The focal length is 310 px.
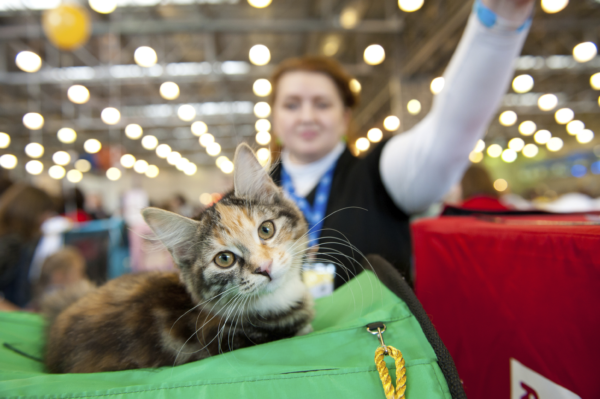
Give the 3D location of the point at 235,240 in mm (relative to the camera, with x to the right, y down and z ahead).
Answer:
(-153, 96, 725)

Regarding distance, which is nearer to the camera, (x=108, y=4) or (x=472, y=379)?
(x=472, y=379)

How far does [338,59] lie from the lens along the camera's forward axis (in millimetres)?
8031

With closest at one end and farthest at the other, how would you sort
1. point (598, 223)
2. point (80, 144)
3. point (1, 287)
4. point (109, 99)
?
point (598, 223), point (1, 287), point (109, 99), point (80, 144)

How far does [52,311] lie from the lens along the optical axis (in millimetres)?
930

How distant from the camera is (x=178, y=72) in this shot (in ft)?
25.0

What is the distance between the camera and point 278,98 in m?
1.50

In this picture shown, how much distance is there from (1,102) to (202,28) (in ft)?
28.1

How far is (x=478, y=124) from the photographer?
910mm

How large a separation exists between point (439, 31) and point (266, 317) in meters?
6.36

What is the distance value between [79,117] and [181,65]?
20.2 ft

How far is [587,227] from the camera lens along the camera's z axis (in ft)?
1.86

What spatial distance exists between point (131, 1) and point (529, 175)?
17594 mm

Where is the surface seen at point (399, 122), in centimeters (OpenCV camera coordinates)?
(224, -172, 691)

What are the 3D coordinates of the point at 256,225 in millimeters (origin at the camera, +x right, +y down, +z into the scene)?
(-108, 65, 770)

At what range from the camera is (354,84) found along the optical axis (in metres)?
1.63

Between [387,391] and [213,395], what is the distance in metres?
0.28

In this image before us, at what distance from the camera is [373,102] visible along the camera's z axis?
1034 centimetres

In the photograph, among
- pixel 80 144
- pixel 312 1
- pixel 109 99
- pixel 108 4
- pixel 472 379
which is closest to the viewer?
pixel 472 379

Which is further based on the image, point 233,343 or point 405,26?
point 405,26

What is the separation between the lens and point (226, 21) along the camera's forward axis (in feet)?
19.5

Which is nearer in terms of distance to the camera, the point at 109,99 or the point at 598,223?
the point at 598,223

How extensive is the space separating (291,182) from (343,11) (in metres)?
6.13
